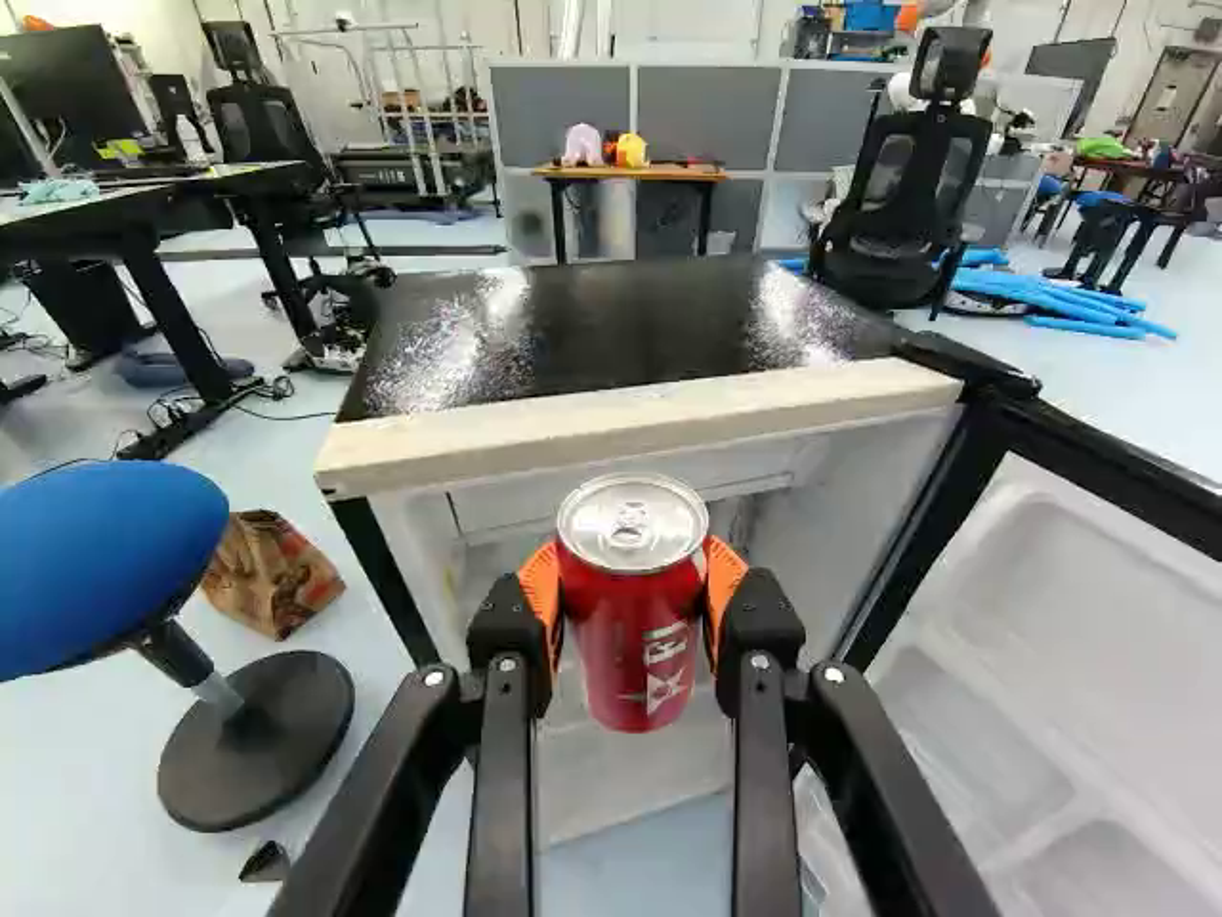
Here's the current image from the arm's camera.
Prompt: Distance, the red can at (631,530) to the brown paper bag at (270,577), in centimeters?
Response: 109.6 cm

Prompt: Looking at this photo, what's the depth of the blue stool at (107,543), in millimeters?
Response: 482 mm

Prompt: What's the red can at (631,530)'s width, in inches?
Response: 1.8 in

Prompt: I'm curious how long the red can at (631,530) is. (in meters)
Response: 0.107 m

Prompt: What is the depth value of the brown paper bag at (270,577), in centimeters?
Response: 93.8 cm

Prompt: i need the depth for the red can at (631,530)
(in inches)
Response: 6.2 in

